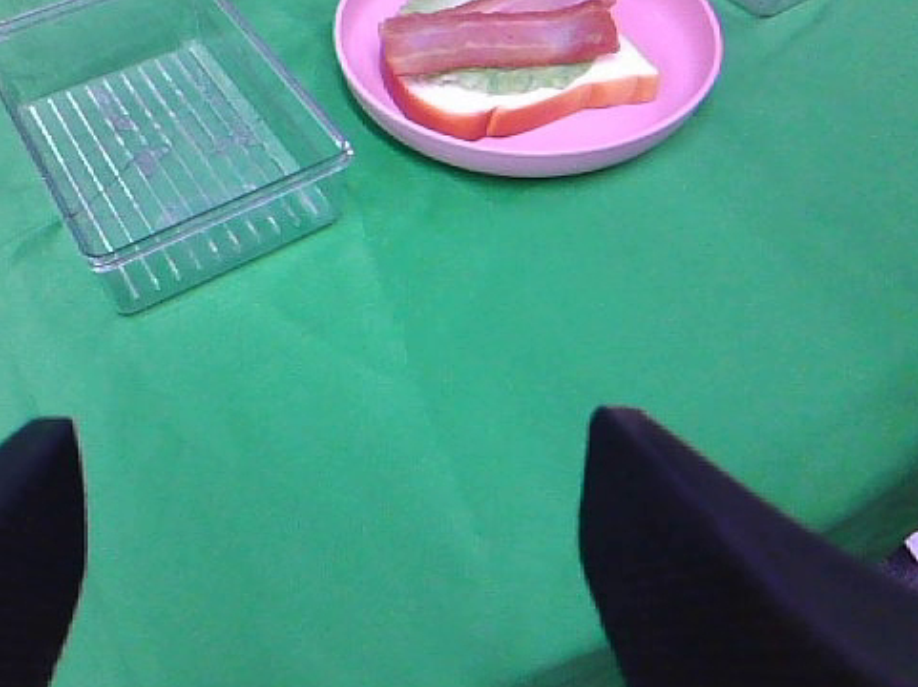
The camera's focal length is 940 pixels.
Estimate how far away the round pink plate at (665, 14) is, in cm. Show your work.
Real span ≈ 20.8 cm
Edge pixels: (336, 46), (722, 46)
Span in pixels = 722 − 336 = 386 px
Distance from the camera = focal length × real span ÷ span in pixels = 940 × 20.8 ÷ 386 = 50.7 cm
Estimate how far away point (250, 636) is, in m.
0.35
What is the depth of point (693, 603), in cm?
9.1
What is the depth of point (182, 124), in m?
0.53
